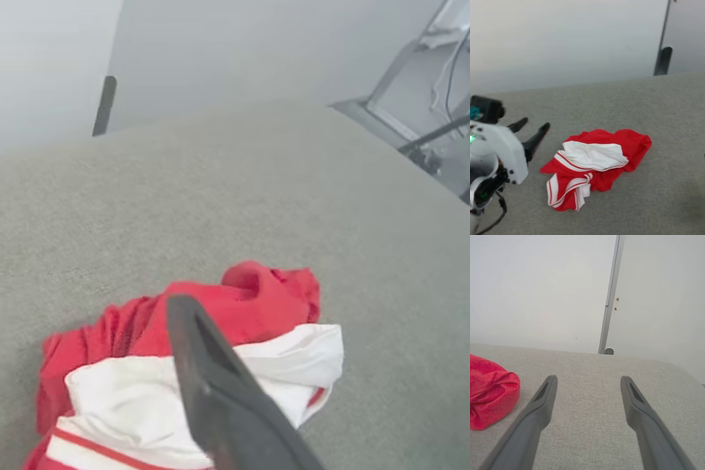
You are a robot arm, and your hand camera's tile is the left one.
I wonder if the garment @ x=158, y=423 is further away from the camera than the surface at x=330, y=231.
No
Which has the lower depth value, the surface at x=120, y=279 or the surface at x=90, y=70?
The surface at x=120, y=279 is nearer the lens.
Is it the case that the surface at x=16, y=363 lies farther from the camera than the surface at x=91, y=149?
No
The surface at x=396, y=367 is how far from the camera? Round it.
40 cm from the camera.
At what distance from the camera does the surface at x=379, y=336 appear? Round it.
I'd say 41 cm.
